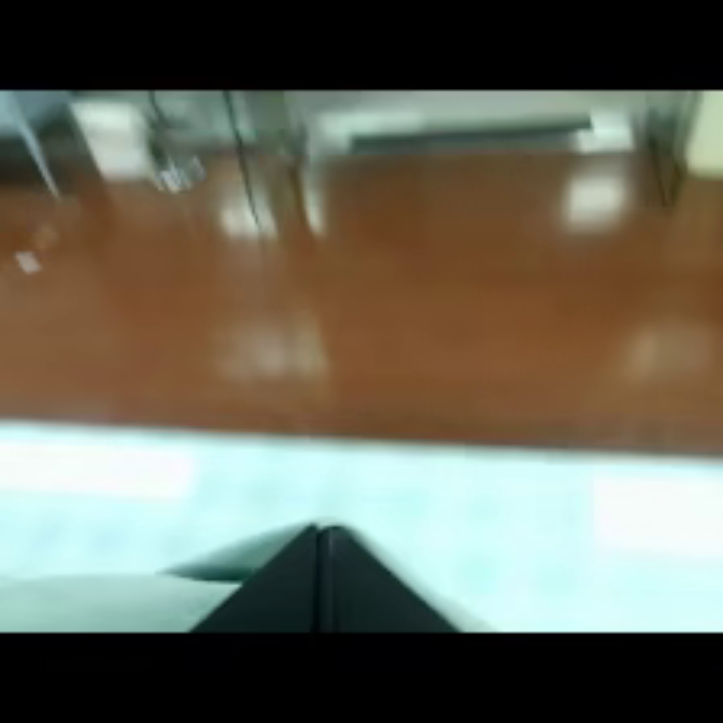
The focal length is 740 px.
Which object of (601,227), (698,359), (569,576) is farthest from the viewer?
(601,227)

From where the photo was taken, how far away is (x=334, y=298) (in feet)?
3.318

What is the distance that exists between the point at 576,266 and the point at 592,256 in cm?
2.8

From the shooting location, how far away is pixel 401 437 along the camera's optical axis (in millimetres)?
822

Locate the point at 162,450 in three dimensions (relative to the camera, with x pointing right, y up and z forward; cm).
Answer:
(-17.8, -5.6, 87.4)

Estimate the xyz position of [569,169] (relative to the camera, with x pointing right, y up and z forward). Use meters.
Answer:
(0.391, 0.357, 1.134)

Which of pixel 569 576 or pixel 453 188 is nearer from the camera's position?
pixel 569 576

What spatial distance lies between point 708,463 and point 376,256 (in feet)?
1.703

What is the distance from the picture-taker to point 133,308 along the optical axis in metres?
1.079

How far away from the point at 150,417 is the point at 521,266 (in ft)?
1.729

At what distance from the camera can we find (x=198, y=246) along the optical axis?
1.159m

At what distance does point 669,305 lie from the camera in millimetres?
897

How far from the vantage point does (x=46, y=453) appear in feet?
2.954

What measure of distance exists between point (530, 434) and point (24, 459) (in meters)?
0.595

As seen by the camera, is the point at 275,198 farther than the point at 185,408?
Yes

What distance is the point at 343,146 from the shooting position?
44.29 inches

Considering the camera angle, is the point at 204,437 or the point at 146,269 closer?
the point at 204,437

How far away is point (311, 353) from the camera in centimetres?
94.4

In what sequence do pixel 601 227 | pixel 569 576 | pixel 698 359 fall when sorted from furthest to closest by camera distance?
pixel 601 227 > pixel 698 359 > pixel 569 576

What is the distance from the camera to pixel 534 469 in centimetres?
76.1

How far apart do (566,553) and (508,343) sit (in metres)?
0.293

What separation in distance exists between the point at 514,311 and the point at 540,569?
367 mm

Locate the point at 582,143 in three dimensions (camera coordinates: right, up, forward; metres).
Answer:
(0.379, 0.366, 1.046)
